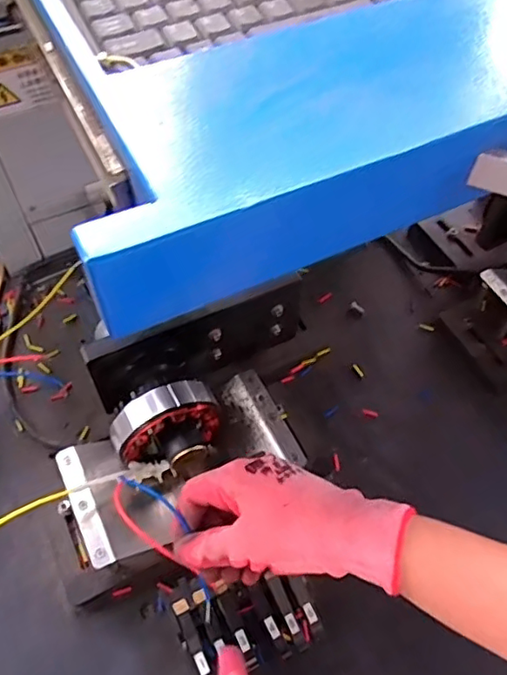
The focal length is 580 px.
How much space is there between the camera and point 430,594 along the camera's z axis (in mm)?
314

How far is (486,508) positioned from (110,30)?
466 mm

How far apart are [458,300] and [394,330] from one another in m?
0.08

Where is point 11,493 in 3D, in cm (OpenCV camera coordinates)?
(-22.2, 14.3, 53.7)

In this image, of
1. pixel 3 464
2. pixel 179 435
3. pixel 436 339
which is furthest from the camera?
pixel 436 339

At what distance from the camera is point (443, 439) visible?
0.55 m

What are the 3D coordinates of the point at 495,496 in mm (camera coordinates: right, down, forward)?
(213, 140, 516)

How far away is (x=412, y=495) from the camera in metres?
0.52

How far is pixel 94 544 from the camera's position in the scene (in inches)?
17.24

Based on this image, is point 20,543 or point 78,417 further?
point 78,417

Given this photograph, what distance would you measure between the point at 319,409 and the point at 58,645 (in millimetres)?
294

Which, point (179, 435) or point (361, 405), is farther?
point (361, 405)

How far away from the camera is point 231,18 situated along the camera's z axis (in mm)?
311

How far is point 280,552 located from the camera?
1.112 feet

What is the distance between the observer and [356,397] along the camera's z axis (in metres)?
0.57

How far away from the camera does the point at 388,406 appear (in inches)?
22.26

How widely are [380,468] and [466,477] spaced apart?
7.6cm

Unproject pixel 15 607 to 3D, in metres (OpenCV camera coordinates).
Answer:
(-0.192, 0.218, 0.473)

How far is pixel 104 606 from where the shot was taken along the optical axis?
471 millimetres

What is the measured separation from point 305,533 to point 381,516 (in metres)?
0.04

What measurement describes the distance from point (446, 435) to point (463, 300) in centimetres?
16.1

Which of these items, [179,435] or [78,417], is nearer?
[179,435]

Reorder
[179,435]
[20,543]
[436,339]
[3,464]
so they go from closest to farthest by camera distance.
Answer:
[179,435]
[20,543]
[3,464]
[436,339]
